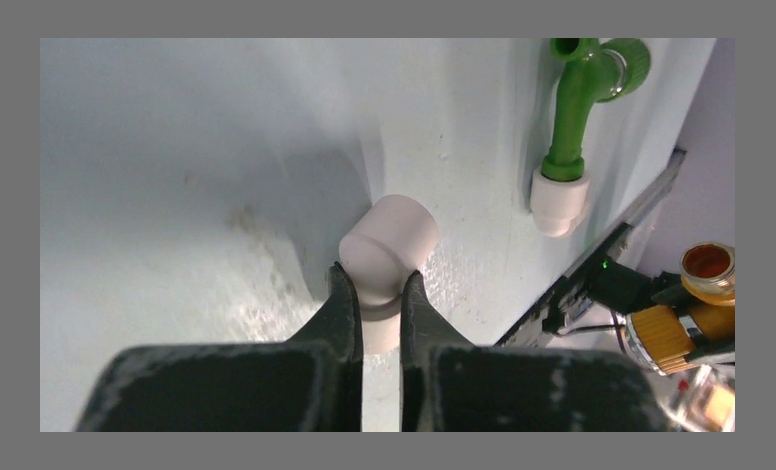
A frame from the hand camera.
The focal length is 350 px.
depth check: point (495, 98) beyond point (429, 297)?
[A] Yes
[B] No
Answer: B
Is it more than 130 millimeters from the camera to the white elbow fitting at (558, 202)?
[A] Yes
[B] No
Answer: A
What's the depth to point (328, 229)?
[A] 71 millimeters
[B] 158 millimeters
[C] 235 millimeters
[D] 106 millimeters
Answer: B
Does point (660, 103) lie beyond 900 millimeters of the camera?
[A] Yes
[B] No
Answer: B
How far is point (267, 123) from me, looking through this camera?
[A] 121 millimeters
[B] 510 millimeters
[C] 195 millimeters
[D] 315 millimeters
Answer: A
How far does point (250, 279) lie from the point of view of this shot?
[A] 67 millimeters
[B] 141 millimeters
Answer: B
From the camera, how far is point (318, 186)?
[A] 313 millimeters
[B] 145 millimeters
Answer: B
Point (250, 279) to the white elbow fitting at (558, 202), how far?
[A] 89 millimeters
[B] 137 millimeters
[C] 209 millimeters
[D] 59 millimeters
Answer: C
